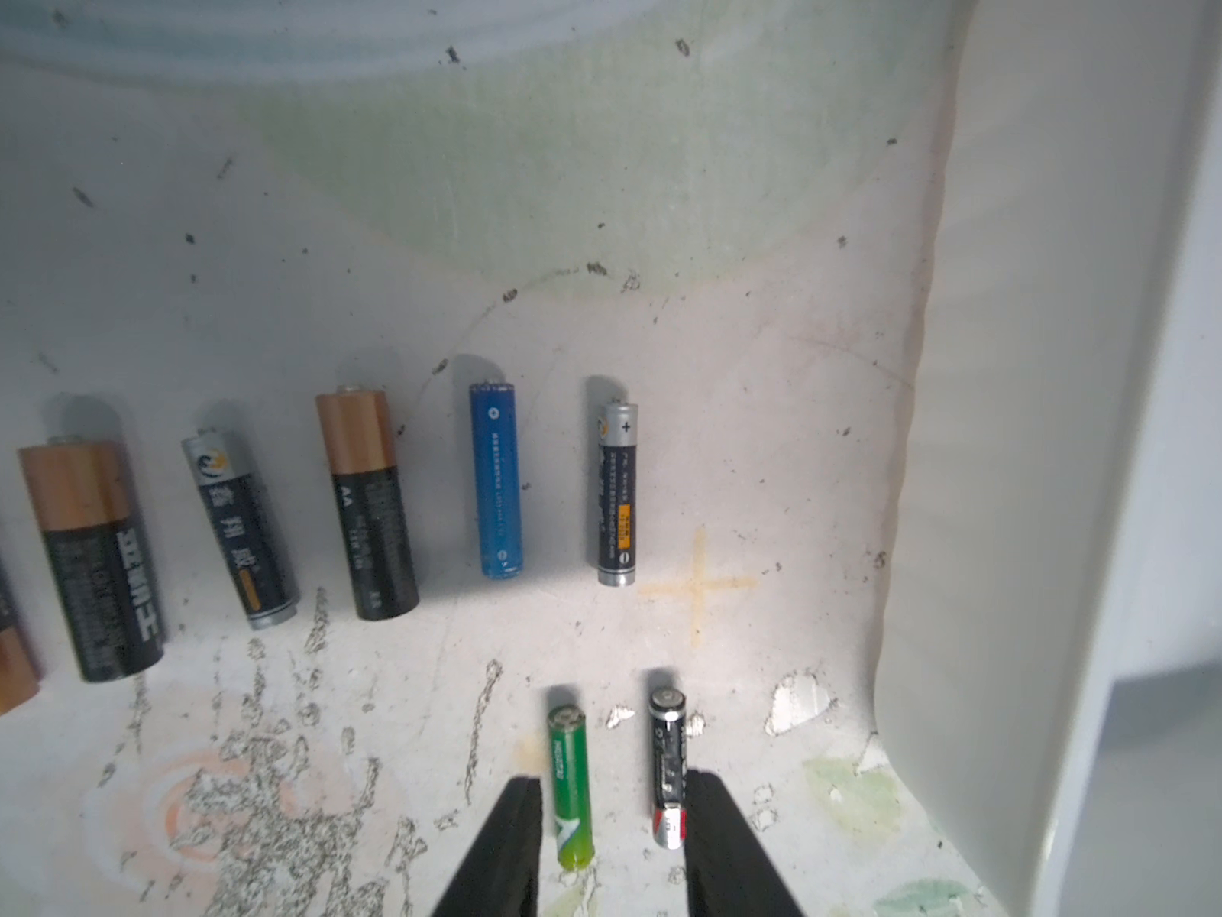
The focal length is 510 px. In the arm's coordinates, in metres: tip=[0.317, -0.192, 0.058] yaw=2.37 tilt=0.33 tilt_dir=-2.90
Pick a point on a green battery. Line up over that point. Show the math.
Green battery: pixel (564, 720)
Spot straight below the gripper: (587, 644)
Error right in the picture ≈ -0.007 m
Error up in the picture ≈ -0.017 m
Picture right, in the arm's axes = (cos(yaw), sin(yaw)) = (cos(2.37), sin(2.37)) = (-0.717, 0.697)
Picture up, in the arm's axes = (-sin(yaw), cos(yaw)) = (-0.697, -0.717)
Move = error right × picture right + error up × picture up = -0.007 × (-0.717, 0.697) + (-0.017) × (-0.697, -0.717) = (0.017, 0.007) m
New position = tip + move = (0.317, -0.192) + (0.017, 0.007) = (0.334, -0.185) m
Length of the move = √(0.017² + 0.007²) = 0.018 m
Lined up already (within 0.02 m)? 0.018 < 0.02, so yes
